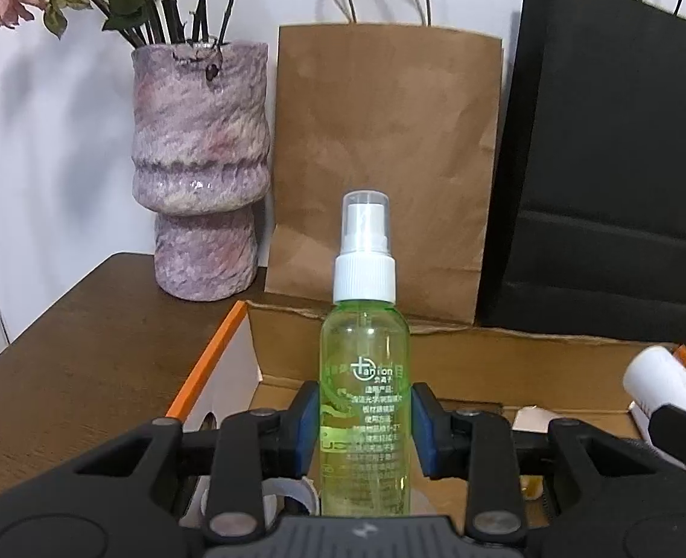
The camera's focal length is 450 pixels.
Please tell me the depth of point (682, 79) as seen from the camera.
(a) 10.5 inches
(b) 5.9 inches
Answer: (a)
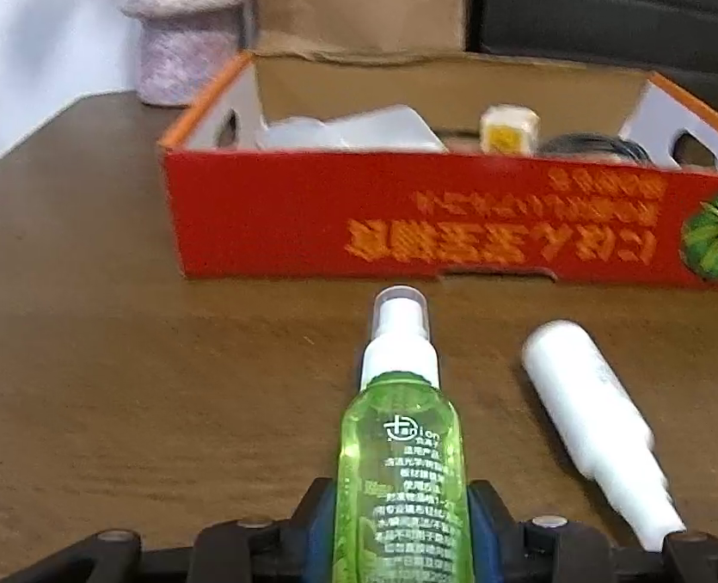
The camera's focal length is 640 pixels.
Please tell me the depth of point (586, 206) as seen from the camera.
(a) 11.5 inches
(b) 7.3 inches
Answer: (a)
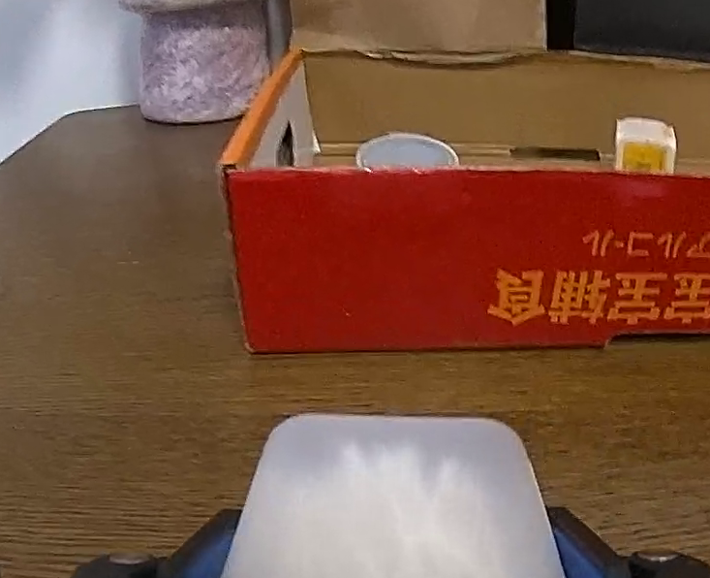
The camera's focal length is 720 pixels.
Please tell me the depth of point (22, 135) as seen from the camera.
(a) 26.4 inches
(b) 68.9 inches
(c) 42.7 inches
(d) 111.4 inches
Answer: (a)
